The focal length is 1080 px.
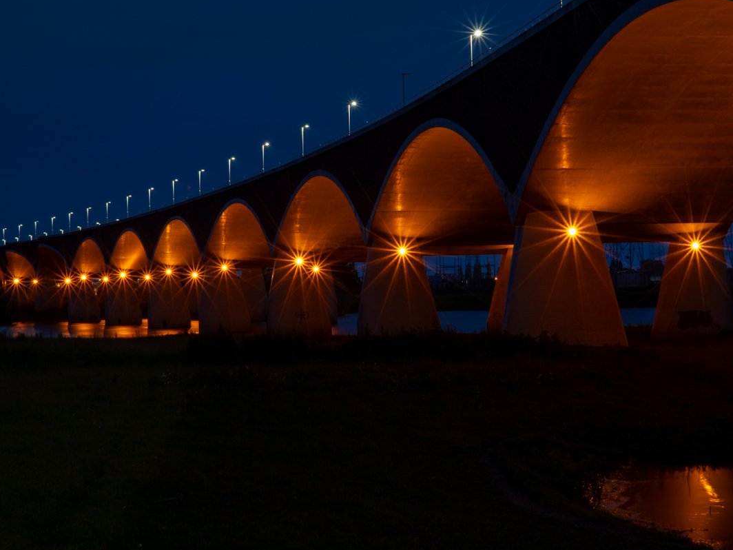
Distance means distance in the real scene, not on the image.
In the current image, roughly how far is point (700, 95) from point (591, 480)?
1545cm

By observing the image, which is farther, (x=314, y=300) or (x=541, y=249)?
(x=314, y=300)

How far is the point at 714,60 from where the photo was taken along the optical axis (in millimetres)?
26069

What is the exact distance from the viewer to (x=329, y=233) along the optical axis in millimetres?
74179

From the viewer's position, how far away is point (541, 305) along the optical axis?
3708 centimetres

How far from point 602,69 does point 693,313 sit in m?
25.9

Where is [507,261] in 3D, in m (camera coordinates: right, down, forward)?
(9.11, -0.88, 70.02)

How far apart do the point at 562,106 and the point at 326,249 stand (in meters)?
47.7

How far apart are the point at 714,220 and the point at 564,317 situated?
1536cm

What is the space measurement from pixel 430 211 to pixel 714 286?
566 inches

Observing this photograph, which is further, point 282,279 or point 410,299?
point 282,279

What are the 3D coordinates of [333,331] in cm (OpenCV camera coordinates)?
(-233, 404, 7730)

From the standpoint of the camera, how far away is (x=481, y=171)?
50029 millimetres

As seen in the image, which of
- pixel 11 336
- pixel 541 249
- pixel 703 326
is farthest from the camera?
pixel 11 336

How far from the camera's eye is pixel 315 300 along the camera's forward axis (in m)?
73.5

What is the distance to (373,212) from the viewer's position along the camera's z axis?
5411 cm

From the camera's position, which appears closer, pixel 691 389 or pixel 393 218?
pixel 691 389

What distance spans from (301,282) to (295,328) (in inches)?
184

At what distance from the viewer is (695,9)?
2250 centimetres

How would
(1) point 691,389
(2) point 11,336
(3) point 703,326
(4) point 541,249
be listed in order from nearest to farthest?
(1) point 691,389 < (4) point 541,249 < (3) point 703,326 < (2) point 11,336

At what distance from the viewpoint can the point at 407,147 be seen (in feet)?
153

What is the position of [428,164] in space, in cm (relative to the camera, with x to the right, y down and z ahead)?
(278, -500, 4869)

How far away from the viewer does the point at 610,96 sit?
30004 mm
